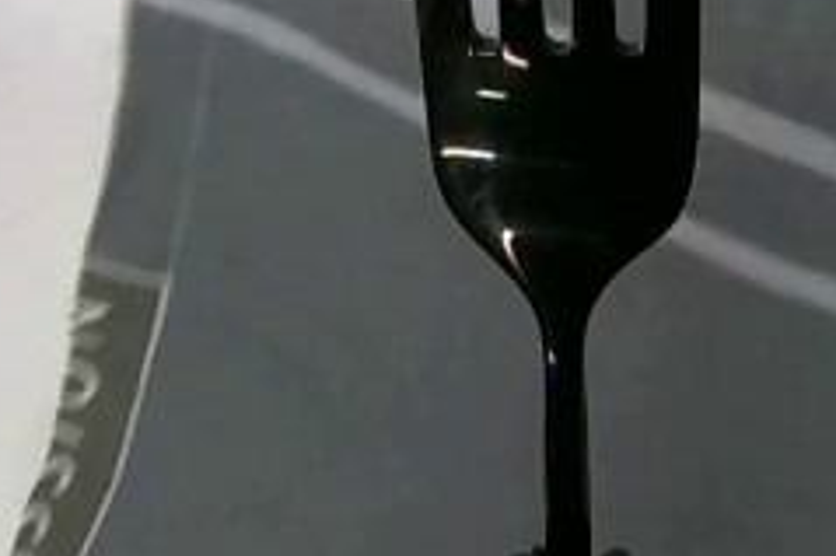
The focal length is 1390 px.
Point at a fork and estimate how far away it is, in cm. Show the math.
Pixel: (564, 145)
Endpoints: (425, 91), (697, 70)
Apparent size = sqrt((697 - 425)**2 + (91 - 70)**2) = 273 px
Real size ~ 2.6 cm
Distance = focal length * real size / apparent size = 1390 * 2.6 / 273 = 13.2 cm
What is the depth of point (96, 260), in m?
0.299
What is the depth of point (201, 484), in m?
0.298
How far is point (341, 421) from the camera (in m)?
0.278
